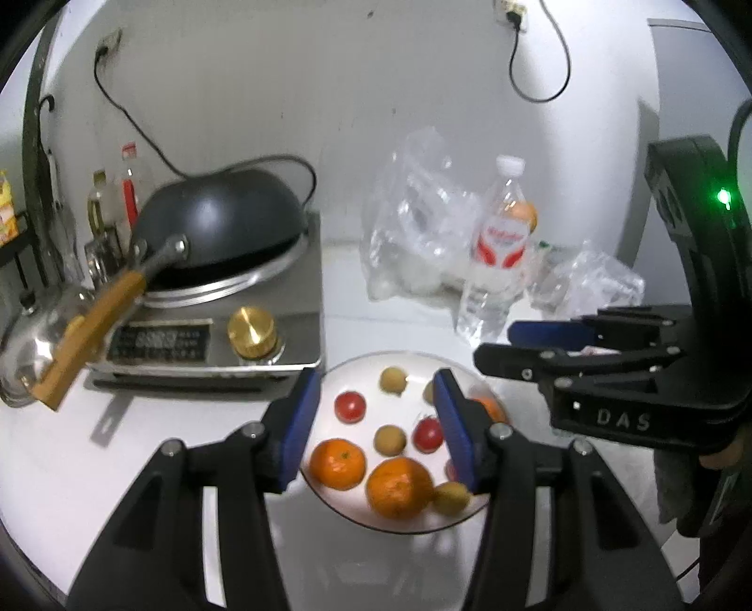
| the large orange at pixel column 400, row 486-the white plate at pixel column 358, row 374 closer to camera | the large orange |
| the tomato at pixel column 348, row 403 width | 27 mm |
